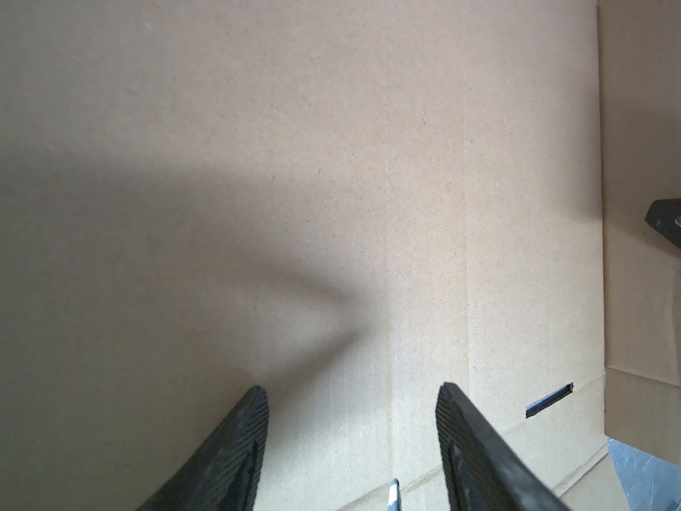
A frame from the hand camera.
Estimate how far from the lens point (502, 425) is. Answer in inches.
Estimated at 6.4 in.
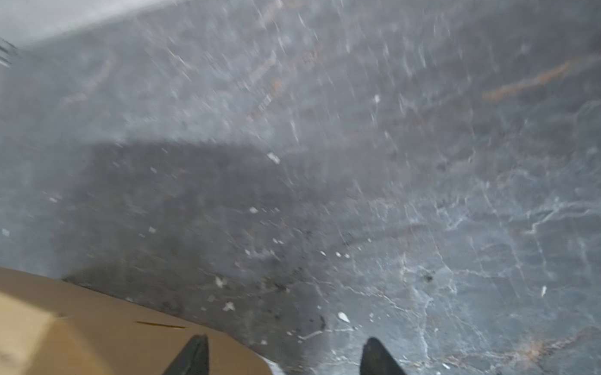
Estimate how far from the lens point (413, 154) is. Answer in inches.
Estimated at 9.5 in.
